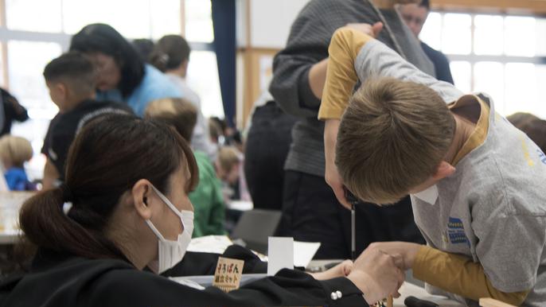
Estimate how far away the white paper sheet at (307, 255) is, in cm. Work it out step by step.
Endpoints: (293, 246), (320, 246)
True span: about 7.7 cm
Apparent span = 320 - 293 = 27 px
Focal length: about 740 px
Depth = focal length * true span / apparent span = 740 * 7.7 / 27 = 211.0 cm
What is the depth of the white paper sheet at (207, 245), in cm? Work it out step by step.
Endpoints: (189, 244), (232, 244)
True span: about 13.6 cm
Apparent span = 232 - 189 = 43 px
Depth = focal length * true span / apparent span = 740 * 13.6 / 43 = 234.0 cm
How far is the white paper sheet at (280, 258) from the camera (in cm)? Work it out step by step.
Endpoints: (273, 236), (273, 275)
True span: about 8.8 cm
Apparent span = 275 - 236 = 39 px
Depth = focal length * true span / apparent span = 740 * 8.8 / 39 = 167.0 cm
